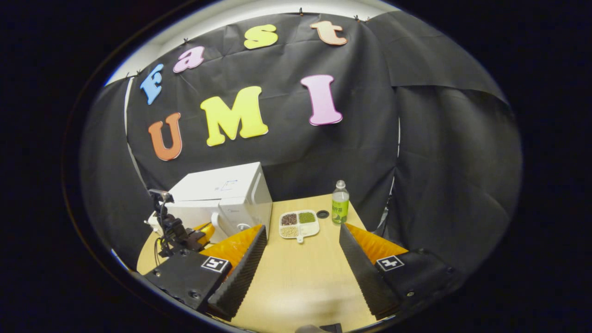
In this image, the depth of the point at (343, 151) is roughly 0.778 metres.
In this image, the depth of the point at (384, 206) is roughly 0.999 metres.
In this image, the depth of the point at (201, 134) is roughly 0.684 metres.
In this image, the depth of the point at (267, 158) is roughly 0.784 metres.
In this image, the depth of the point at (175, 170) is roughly 0.738 metres.
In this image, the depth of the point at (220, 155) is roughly 0.757 metres.
